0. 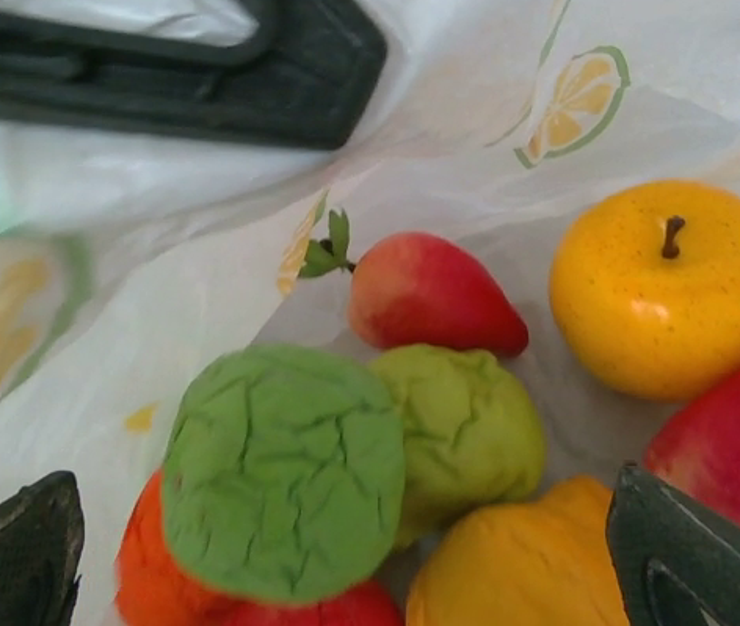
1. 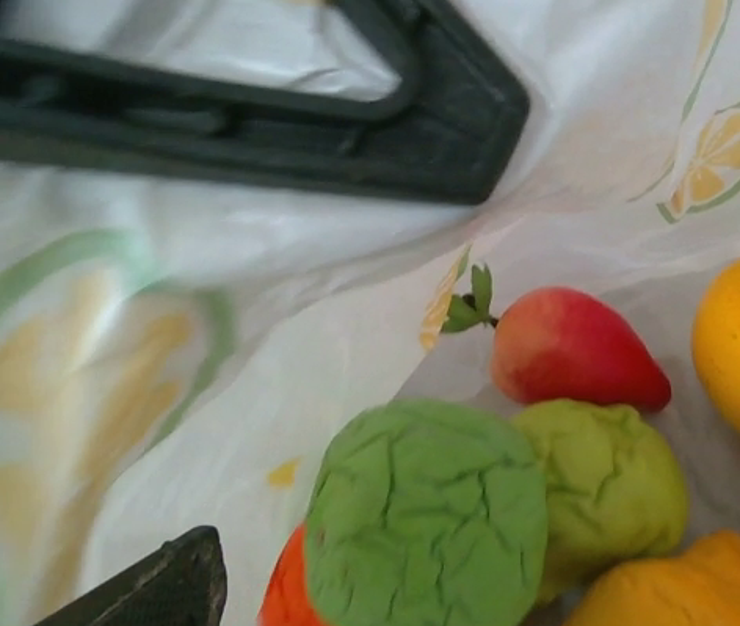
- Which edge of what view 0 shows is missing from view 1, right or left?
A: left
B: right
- B
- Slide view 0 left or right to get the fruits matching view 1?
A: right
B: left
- A
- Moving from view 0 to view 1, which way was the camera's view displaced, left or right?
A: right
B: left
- B
